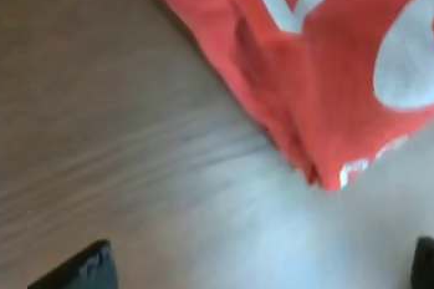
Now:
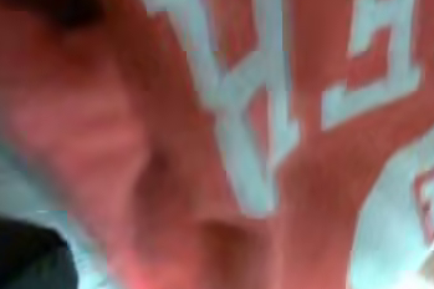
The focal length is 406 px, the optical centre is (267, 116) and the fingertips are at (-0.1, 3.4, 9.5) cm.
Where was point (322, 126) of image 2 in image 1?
out of view
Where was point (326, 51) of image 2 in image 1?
out of view
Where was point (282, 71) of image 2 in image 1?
out of view
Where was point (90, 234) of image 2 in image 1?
[213, 68]
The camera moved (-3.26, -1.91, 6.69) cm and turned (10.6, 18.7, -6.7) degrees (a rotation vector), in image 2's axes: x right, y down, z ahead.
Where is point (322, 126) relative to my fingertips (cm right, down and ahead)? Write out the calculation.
Same point in image 1: out of view, so can't triangulate
Depth by eye ≈ 10.0 cm
Right of the camera = (x - centre x) * depth / focal length = (322 - 267) * 10.0 / 406 = 1.4 cm
Down from the camera = (y - centre y) * depth / focal length = (126 - 116) * 10.0 / 406 = 0.2 cm
From the fingertips = (right, down, depth) - fingertips = (1.4, 0.2, 10.0) - (-0.1, 3.4, 9.5) = (1.5, -3.2, 0.5) cm
Would the fingertips close on that exact spot? no
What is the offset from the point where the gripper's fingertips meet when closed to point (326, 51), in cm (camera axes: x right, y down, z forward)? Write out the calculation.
Same point in image 1: out of view, so can't triangulate
Depth by eye ≈ 9.0 cm
Right of the camera = (x - centre x) * depth / focal length = (326 - 267) * 9.0 / 406 = 1.3 cm
Down from the camera = (y - centre y) * depth / focal length = (51 - 116) * 9.0 / 406 = -1.4 cm
From the fingertips = (right, down, depth) - fingertips = (1.3, -1.4, 9.0) - (-0.1, 3.4, 9.5) = (1.4, -4.8, -0.5) cm
Would the fingertips close on that exact spot? no
